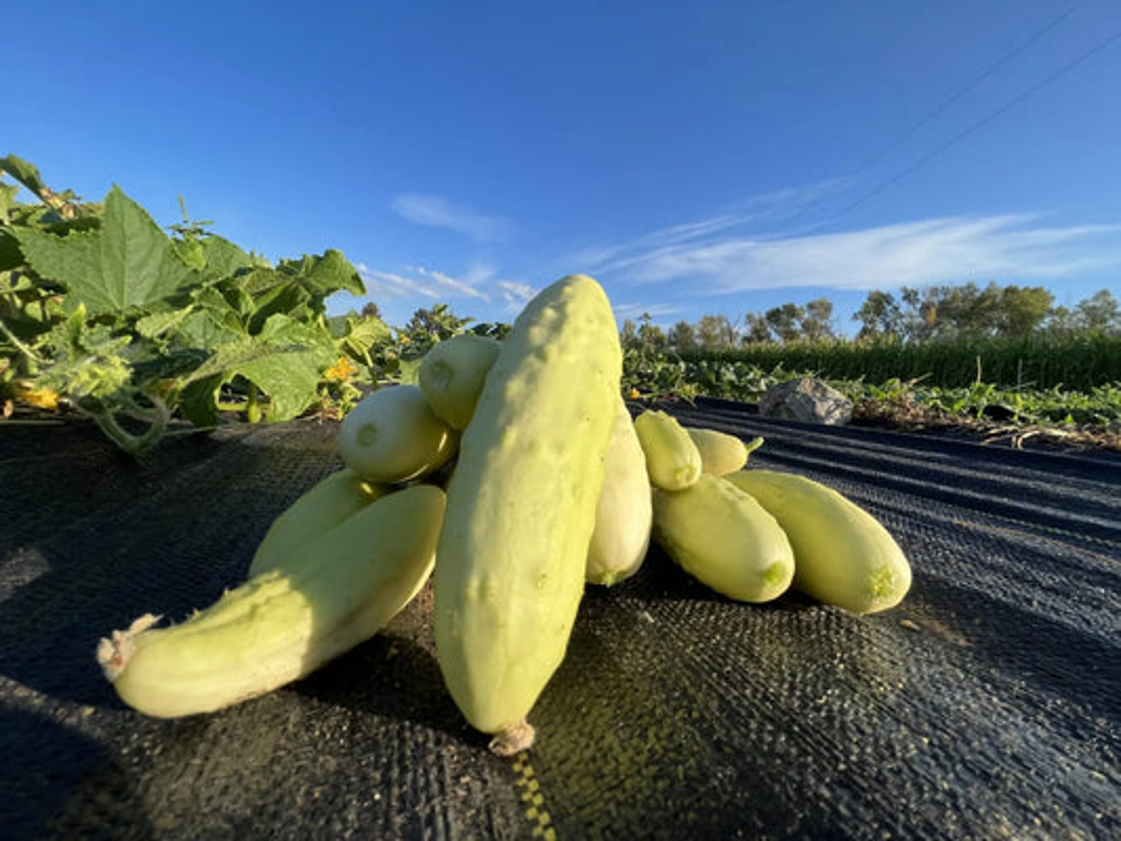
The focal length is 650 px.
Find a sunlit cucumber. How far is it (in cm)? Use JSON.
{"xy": [526, 507], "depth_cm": 25.1}
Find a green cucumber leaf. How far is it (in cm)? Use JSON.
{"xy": [112, 259], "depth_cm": 45.8}
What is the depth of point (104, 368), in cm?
41.4
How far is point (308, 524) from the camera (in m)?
0.336
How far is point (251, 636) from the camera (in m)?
0.248
